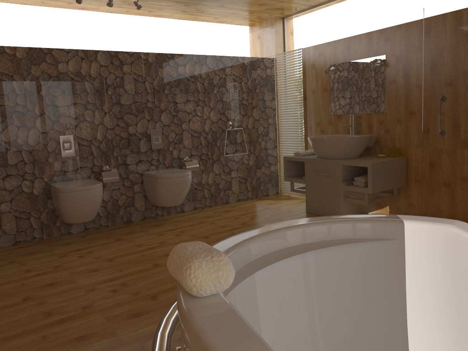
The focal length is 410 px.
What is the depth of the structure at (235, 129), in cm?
467.2
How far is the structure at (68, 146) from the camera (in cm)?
373.5
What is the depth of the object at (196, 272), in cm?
78.7
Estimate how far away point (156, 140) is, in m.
4.21
